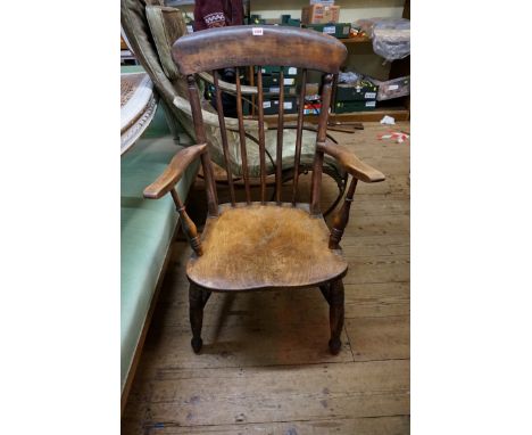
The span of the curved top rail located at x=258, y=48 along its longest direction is 0.49 m.
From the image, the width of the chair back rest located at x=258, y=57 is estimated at 0.48 m.
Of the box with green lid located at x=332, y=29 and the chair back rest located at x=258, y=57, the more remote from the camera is the box with green lid.
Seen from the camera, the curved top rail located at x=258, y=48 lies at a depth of 1.21 m.
